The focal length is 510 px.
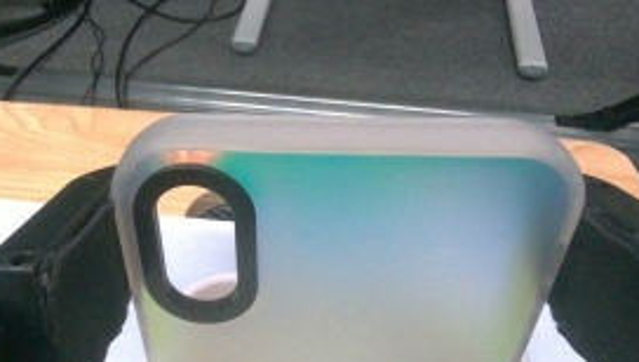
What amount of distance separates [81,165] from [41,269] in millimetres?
275

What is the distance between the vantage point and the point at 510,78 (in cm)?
133.3

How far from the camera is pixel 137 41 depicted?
4.486ft

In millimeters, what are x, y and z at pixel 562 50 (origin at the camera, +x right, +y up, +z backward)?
(648, 351, -1408)

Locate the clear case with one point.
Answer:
[348,299]

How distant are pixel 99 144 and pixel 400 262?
0.29 meters

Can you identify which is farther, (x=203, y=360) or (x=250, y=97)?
(x=250, y=97)

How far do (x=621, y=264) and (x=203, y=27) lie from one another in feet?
4.79

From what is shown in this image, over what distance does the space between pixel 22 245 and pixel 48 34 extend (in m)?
1.55

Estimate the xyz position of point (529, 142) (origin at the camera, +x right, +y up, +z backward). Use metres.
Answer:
(0.028, 0.005, -0.071)

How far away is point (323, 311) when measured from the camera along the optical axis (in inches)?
3.21

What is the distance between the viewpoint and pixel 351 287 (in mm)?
80

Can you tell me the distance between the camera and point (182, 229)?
0.868ft

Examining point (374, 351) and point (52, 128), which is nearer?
point (374, 351)

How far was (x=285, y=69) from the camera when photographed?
4.331 feet

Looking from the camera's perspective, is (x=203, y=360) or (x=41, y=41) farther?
(x=41, y=41)

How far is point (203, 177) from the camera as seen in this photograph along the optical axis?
7.0 cm

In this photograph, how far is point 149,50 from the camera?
1346 mm
